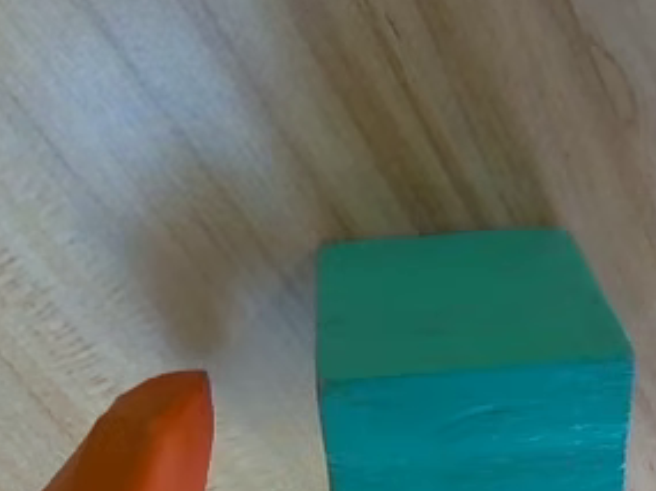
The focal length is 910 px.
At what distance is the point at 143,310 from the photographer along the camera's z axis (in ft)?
0.500

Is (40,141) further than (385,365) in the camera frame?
Yes

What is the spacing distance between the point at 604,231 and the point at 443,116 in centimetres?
3.4

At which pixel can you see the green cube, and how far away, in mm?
(470, 406), 112 mm

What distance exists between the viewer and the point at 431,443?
0.114 metres

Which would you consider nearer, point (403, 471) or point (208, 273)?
point (403, 471)

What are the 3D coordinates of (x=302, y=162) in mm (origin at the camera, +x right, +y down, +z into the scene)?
(-4, -12, 142)

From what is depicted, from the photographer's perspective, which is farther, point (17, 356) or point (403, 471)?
point (17, 356)

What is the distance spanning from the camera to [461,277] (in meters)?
0.133

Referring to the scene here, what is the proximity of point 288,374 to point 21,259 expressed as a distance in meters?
0.047

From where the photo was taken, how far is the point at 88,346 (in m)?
0.155

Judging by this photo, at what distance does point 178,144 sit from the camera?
0.141 m

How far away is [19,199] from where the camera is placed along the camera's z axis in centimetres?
14.4

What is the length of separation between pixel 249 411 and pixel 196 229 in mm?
36

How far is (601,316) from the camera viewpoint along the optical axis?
0.118 metres

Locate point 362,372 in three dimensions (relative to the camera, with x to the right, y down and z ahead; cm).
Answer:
(0.4, 1.6, 11.2)

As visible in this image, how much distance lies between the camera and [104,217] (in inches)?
5.73

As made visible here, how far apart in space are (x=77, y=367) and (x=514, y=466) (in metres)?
0.079
